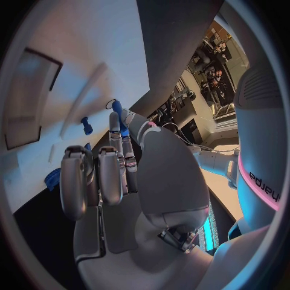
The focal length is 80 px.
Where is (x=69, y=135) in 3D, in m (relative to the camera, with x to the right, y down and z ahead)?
(-0.120, -0.012, 0.101)

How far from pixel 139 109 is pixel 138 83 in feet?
0.557

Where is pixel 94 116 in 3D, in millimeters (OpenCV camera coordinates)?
(-83, -38, 123)

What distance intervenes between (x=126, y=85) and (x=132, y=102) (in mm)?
78

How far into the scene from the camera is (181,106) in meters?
1.362

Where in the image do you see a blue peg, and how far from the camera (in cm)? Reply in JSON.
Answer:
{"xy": [86, 125], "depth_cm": 10.3}

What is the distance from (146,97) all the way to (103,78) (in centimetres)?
20.4

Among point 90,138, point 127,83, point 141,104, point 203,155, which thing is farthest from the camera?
point 203,155

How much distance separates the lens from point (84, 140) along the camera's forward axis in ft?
0.514

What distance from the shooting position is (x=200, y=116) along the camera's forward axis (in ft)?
8.090

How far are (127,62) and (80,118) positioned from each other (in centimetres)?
9.0

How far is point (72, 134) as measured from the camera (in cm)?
10.5

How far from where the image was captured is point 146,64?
0.112 m

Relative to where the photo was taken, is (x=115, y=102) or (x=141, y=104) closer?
(x=115, y=102)

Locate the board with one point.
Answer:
(78, 61)

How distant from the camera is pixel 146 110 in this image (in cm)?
41.9

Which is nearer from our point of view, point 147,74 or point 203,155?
point 147,74

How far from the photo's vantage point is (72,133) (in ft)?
0.339

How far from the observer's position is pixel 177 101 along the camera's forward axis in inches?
53.72
